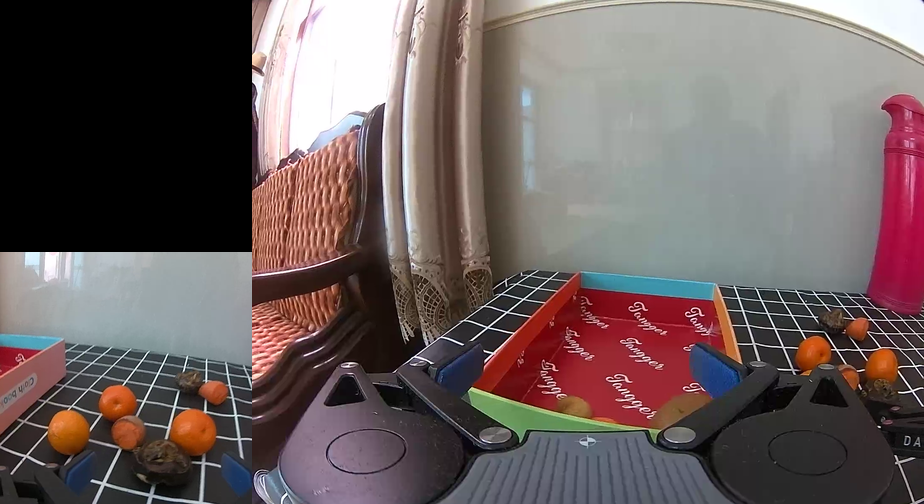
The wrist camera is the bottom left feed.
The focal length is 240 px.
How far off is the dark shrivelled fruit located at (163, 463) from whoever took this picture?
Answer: approximately 0.172m
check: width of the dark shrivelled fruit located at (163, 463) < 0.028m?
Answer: no
